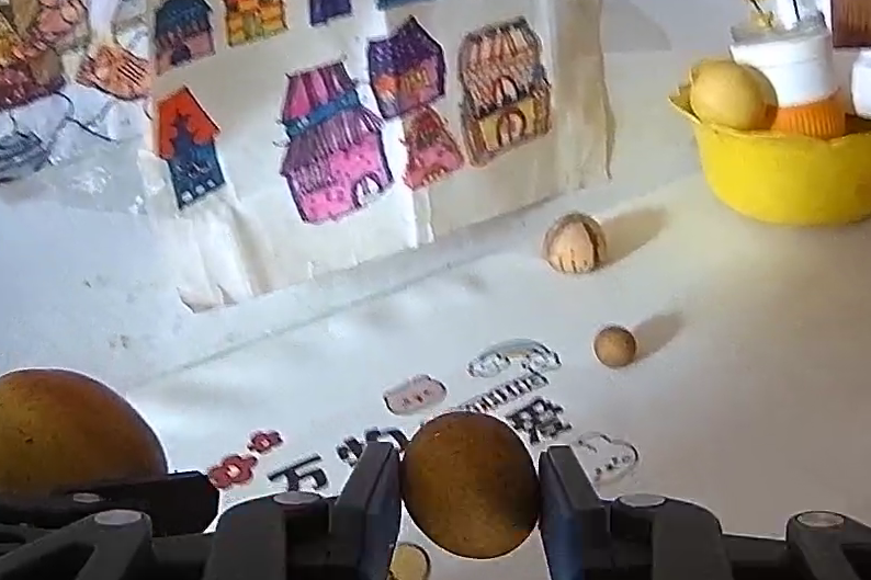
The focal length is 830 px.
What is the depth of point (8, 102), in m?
0.46
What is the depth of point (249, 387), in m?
0.55
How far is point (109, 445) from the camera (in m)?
0.21
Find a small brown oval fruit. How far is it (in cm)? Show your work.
Pixel: (470, 486)
Endpoints: (471, 410), (471, 559)
Apparent size = 559 - 410 = 149 px
Physical size ≈ 2.5 cm
Depth = focal length * physical size / apparent size = 830 * 2.5 / 149 = 13.9 cm
